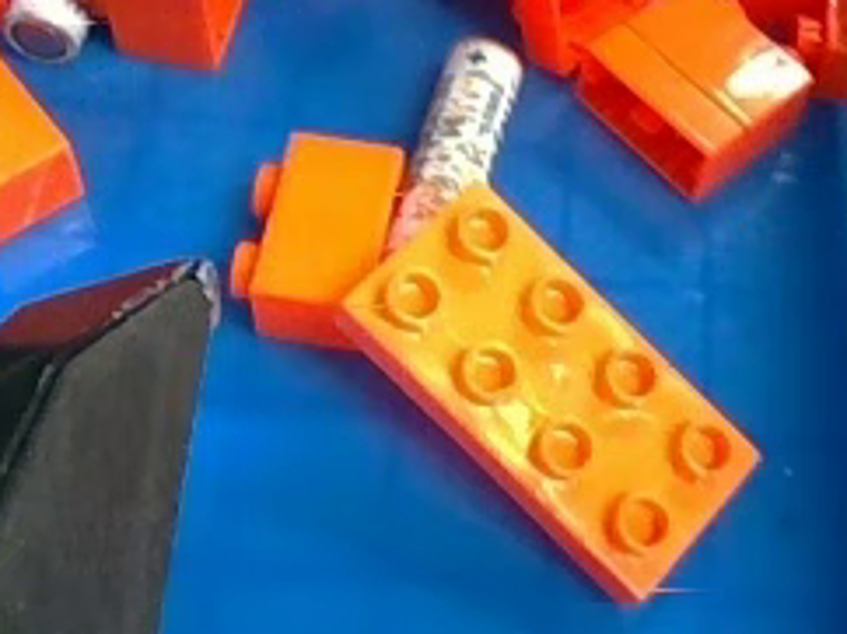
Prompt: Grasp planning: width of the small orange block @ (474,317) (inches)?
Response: 1.1 inches

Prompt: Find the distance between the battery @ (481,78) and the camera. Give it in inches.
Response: 8.7 inches

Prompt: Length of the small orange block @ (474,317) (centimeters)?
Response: 5.7 centimeters

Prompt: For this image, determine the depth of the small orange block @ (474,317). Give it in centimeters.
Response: 19.5 centimeters

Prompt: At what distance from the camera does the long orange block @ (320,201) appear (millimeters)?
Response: 209 millimeters

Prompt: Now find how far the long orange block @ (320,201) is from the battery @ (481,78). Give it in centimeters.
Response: 3.3 centimeters

